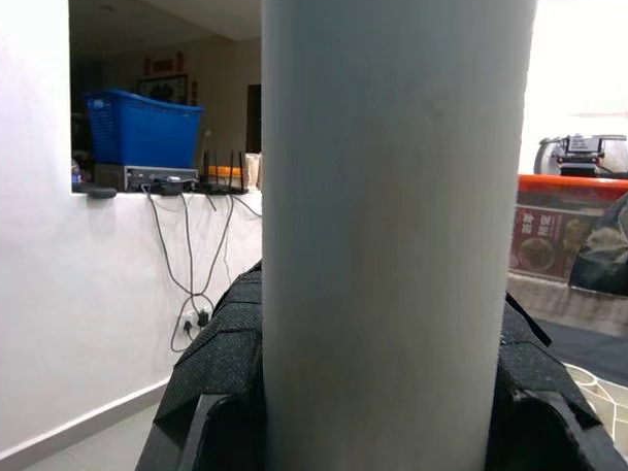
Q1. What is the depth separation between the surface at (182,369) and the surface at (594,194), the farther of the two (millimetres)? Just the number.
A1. 1012

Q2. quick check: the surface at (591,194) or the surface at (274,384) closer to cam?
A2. surface at (274,384)

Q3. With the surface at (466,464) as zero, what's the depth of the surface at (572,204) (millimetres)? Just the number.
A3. 1039

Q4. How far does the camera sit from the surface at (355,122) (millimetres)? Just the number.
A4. 54

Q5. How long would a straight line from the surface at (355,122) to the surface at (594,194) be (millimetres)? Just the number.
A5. 1259

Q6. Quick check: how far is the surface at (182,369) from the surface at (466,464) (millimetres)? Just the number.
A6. 45

